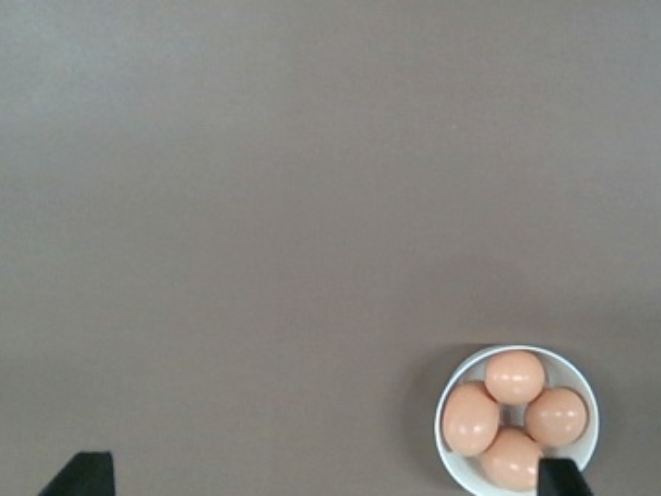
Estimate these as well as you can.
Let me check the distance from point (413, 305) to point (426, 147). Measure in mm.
121 millimetres
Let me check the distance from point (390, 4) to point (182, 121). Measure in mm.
178 millimetres
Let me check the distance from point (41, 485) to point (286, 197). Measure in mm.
299 millimetres
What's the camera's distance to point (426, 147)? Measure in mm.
536 millimetres
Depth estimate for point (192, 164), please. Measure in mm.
546 millimetres
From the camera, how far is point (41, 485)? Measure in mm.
588 millimetres
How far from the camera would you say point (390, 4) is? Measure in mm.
523 millimetres
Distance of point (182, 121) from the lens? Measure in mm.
542 millimetres
